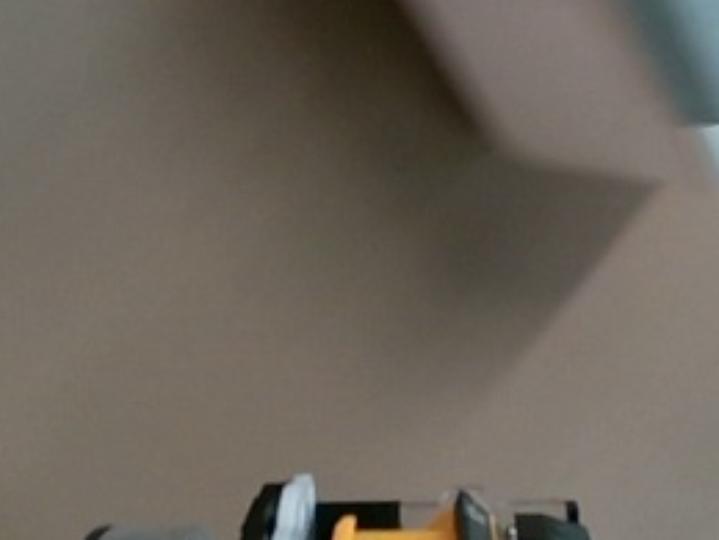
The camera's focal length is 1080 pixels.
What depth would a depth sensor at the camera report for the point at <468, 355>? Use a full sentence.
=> The distance from the camera to the point at <468, 355> comes out to 455 mm.
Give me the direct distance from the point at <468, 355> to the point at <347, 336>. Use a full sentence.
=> The vector from the point at <468, 355> to the point at <347, 336> has a length of 65 mm.
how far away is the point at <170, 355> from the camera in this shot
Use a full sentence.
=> In this image, the depth of the point at <170, 355> is roughly 372 mm.
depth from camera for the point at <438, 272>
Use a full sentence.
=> The point at <438, 272> sits 440 mm from the camera.
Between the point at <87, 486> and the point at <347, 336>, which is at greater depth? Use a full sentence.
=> For the point at <87, 486> versus the point at <347, 336>, the deeper object is the point at <347, 336>.
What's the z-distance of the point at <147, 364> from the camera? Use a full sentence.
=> Along the camera's viewing axis, the point at <147, 364> is 368 mm out.
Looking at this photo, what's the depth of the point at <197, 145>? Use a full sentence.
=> Along the camera's viewing axis, the point at <197, 145> is 371 mm out.
